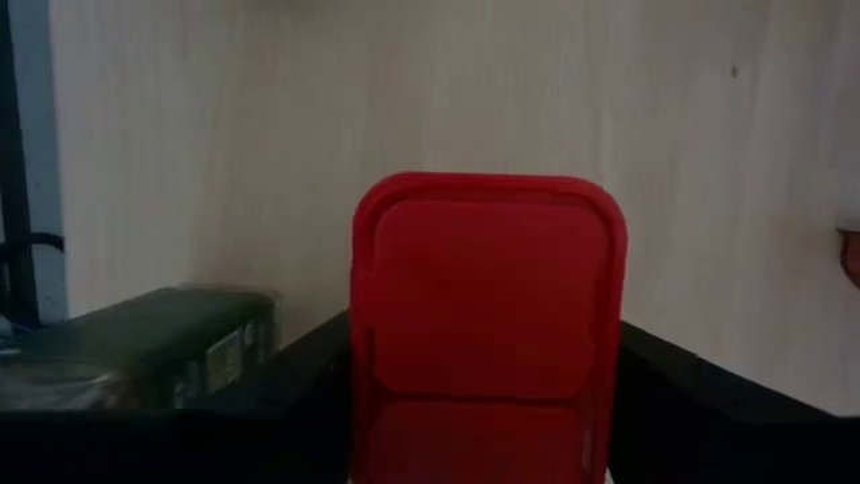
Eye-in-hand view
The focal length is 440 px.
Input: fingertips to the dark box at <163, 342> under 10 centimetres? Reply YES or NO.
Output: YES
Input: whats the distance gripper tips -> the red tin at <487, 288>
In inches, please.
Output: The fingertips are 1.6 inches from the red tin at <487, 288>.
